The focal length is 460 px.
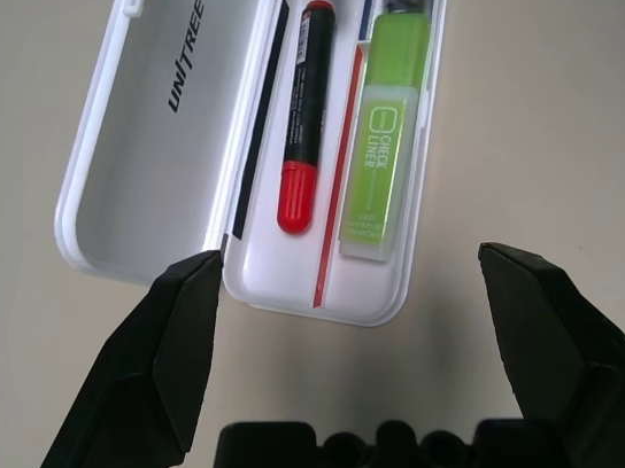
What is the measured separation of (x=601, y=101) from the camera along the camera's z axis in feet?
0.65

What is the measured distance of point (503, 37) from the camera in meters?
0.22

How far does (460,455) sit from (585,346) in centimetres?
3.2

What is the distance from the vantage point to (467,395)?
7.20 inches

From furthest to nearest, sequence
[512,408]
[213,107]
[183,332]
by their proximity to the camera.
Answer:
1. [213,107]
2. [512,408]
3. [183,332]

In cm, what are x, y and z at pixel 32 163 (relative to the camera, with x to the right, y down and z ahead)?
(-18.1, -4.6, 29.3)

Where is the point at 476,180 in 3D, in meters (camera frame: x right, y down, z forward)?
(0.074, -0.025, 0.205)

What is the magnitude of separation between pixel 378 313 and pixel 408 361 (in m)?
0.02

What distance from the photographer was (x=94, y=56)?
0.986 ft

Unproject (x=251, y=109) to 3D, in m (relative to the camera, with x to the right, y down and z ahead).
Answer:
(-0.032, -0.065, 0.235)

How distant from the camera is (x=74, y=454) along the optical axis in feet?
0.21

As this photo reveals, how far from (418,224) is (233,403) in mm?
121

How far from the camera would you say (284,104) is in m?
0.24

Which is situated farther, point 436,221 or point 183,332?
point 436,221

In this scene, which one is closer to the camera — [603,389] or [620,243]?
[603,389]

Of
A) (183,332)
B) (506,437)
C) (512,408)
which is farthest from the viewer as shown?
(512,408)

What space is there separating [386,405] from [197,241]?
11.1 cm

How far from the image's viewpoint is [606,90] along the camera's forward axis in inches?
7.81

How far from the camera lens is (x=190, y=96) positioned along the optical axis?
20.0cm

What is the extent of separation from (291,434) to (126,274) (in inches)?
4.85

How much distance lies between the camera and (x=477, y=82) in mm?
218

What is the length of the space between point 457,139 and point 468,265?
6.1 cm
